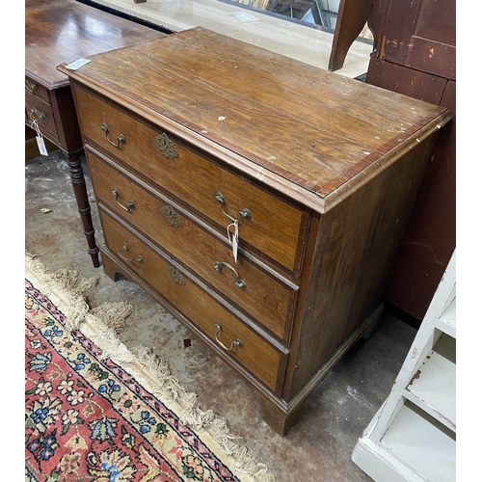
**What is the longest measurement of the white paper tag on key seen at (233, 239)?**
About 0.09 metres.

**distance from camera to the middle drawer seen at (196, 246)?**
About 1.57 metres.

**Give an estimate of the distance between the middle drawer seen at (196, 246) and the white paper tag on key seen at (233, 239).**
About 0.18 metres.

